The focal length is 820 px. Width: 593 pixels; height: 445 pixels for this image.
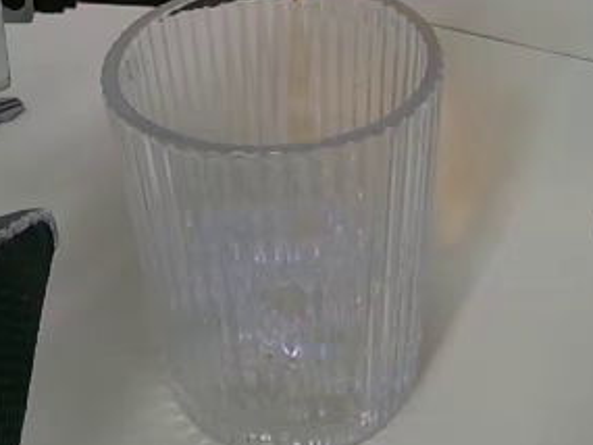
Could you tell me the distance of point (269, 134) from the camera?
0.671 feet

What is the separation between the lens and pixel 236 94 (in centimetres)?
19.7

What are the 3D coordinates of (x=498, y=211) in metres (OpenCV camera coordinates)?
(0.064, -0.004, 0.261)

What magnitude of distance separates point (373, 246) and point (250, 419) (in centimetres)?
6.2

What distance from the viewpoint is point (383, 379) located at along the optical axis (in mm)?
197

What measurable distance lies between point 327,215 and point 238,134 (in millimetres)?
59

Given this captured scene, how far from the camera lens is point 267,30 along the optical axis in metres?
0.191

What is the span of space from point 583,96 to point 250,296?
0.193 m

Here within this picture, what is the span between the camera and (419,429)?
0.208 meters

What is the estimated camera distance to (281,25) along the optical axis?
0.190 metres

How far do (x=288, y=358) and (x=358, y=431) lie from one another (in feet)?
0.114

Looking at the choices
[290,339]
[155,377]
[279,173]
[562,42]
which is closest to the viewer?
[279,173]

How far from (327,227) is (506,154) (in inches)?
5.77

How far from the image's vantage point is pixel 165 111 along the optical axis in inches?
7.20

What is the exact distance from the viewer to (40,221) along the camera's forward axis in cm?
10.1

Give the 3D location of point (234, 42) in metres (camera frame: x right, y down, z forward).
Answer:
(-0.014, -0.043, 0.190)

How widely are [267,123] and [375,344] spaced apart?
0.197ft

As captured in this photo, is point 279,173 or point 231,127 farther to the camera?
point 231,127

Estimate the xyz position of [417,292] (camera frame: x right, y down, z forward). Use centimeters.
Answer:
(2.8, 1.6, 19.1)

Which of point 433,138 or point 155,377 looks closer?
point 433,138

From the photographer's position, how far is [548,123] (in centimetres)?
29.6

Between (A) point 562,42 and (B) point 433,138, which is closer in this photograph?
(B) point 433,138

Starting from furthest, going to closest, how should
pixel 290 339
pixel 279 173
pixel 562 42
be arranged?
pixel 562 42
pixel 290 339
pixel 279 173
